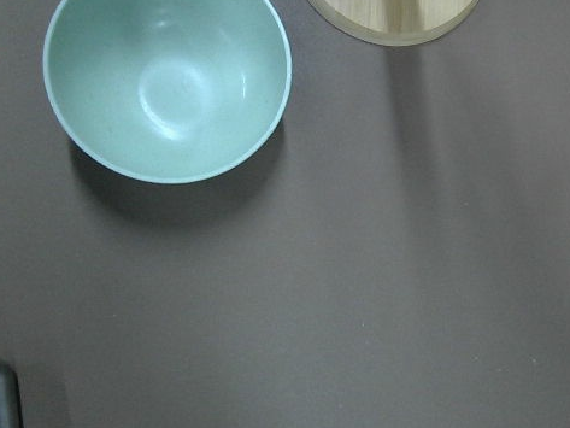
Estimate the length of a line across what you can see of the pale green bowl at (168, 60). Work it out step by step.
True size ~ 13.3 cm
Opposite edges: (43, 65), (291, 65)
Size in pixels = 291 - 43 = 248 px
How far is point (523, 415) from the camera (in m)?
0.39
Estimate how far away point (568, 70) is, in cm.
41.2
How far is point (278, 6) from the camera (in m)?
0.38
